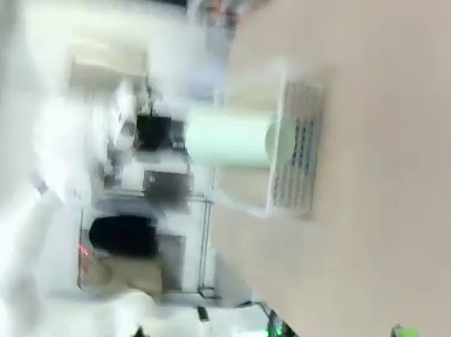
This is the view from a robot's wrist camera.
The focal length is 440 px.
I'd like to know the width of the mint cup. [m] No need to be exact.
=> 0.08 metres
Estimate the distance between the camera and the basket. [m] No need to be exact.
=> 0.59 metres
